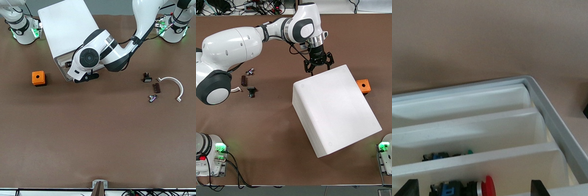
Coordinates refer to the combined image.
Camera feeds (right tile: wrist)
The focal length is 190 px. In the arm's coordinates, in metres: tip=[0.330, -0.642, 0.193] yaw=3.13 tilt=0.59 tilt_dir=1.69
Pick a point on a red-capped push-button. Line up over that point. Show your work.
Red-capped push-button: at (463, 190)
Going straight down, the gripper lands at: (469, 80)
Error right in the picture: about -0.015 m
Error up in the picture: about -0.058 m
Picture right, in the arm's axes = (cos(yaw), sin(yaw)) = (cos(3.13), sin(3.13)) = (-1.000, 0.012)
Picture up, in the arm's axes = (-sin(yaw), cos(yaw)) = (-0.012, -1.000)
Move = error right * picture right + error up * picture up = -0.015 * (-1.000, 0.012) + (-0.058) * (-0.012, -1.000) = (0.016, 0.058) m
New position = tip + move = (0.330, -0.642) + (0.016, 0.058) = (0.346, -0.584) m
Distance to move = sqrt(0.016^2 + 0.058^2) = 0.060 m
Lined up already (within 0.02 m)? 0.060 >= 0.02, so no
